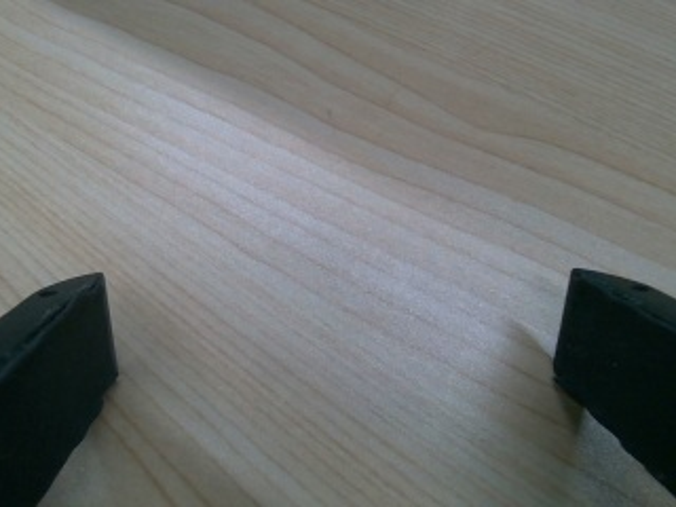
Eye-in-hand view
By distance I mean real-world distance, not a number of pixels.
* **measured distance pixel (x=628, y=218) to pixel (x=539, y=32):** 68 mm
* **measured distance pixel (x=396, y=248) to pixel (x=552, y=360):** 40 mm
* **measured distance pixel (x=68, y=77) to pixel (x=594, y=402):** 150 mm
* **pixel (x=396, y=248) depth value:** 109 mm
* **pixel (x=548, y=83) distance to camera:** 139 mm
* **viewer distance to pixel (x=68, y=77):** 126 mm
* **nearer to lens (pixel (x=552, y=360) / pixel (x=539, y=32)):** pixel (x=552, y=360)
* **pixel (x=628, y=218) camera distance:** 119 mm
